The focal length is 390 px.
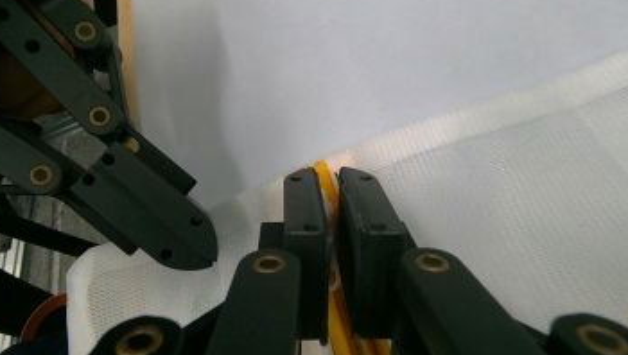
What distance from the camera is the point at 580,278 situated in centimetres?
9.0

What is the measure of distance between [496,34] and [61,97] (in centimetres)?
13.3

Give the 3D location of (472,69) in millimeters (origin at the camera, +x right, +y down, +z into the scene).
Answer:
(51, -35, 128)

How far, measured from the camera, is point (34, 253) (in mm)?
1015

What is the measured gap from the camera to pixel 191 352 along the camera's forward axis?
0.05m

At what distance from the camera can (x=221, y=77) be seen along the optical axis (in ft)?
0.51

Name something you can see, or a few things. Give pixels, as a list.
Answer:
- orange zipper (327,192)

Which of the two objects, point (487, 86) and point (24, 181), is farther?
point (487, 86)

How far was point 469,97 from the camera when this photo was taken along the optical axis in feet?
0.41

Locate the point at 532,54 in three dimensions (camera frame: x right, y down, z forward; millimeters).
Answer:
(69, -39, 125)

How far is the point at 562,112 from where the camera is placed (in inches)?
4.25

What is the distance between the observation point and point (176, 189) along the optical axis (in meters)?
0.10

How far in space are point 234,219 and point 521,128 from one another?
0.273ft

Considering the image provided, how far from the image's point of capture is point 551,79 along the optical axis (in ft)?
0.38

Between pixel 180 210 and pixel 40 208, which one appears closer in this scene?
pixel 180 210

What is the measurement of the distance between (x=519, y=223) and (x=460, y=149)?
2.4 centimetres

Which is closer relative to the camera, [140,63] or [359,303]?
[359,303]

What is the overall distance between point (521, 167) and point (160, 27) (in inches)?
6.38
